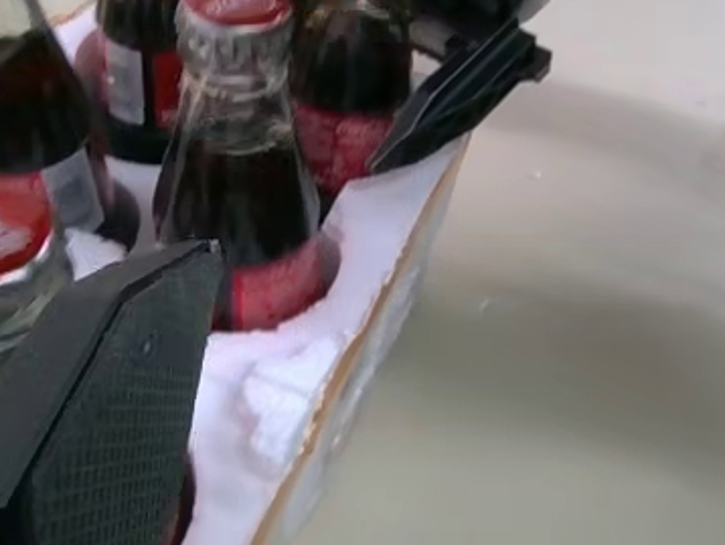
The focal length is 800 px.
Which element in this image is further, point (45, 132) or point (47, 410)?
point (45, 132)

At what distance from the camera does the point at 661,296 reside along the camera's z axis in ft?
1.28

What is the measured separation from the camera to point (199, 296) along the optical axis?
0.10 m

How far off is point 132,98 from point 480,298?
7.03 inches

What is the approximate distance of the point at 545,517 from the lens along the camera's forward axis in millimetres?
307

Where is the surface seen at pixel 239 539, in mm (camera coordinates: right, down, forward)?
(-28, 62, 192)

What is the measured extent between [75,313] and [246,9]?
0.451ft

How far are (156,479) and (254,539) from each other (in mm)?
120

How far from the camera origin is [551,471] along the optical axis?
1.052 ft

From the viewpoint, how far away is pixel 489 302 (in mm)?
377

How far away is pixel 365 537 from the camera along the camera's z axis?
29.6 cm

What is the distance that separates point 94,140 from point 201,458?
0.12m

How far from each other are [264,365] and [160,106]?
0.434 feet

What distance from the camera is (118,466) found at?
0.07m

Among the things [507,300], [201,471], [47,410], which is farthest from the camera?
[507,300]

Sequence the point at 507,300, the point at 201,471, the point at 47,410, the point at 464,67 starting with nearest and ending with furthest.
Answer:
the point at 47,410 → the point at 201,471 → the point at 464,67 → the point at 507,300

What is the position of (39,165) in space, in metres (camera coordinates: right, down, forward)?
(-0.098, -0.033, 0.248)

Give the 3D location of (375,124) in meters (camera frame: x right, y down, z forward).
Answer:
(0.005, -0.051, 0.274)

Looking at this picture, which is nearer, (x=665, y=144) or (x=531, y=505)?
(x=531, y=505)

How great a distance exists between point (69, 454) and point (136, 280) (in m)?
0.02

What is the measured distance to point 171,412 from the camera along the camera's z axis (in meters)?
0.09

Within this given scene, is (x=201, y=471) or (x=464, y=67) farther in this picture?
(x=464, y=67)

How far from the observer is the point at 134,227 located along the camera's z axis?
0.29m
